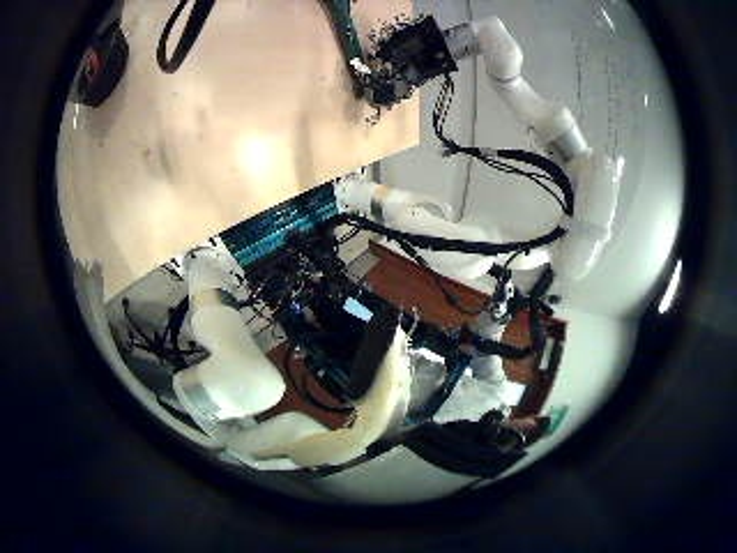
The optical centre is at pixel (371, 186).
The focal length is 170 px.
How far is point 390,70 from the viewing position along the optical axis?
34.1 cm

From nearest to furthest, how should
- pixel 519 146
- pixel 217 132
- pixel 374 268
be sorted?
pixel 217 132 → pixel 519 146 → pixel 374 268

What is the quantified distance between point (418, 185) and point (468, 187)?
0.401 meters

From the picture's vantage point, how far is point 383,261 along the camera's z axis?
70.57 inches

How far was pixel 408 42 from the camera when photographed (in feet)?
0.928

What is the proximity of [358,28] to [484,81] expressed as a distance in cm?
81.8

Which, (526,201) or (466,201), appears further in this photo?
(466,201)

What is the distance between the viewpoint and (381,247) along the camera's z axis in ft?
5.914

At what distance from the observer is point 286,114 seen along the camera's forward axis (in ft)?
1.023

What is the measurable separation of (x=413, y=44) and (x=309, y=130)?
0.285m

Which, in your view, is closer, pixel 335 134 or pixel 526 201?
pixel 335 134

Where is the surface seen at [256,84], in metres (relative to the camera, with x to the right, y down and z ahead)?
(-0.207, -0.187, 0.250)

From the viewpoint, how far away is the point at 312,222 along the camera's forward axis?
0.480m

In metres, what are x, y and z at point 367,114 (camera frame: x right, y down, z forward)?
(-0.011, -0.208, 0.475)

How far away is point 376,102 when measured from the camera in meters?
0.326

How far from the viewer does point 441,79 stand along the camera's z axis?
0.941 metres

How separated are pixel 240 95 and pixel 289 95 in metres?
0.096

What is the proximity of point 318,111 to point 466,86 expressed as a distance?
958mm

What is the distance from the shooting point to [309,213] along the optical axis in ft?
1.531

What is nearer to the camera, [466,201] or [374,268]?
[466,201]

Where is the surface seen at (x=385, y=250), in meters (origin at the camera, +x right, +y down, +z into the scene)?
(0.153, 0.660, 1.768)

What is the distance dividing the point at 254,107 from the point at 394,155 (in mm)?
1227

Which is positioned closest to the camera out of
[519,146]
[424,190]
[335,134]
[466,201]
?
[335,134]
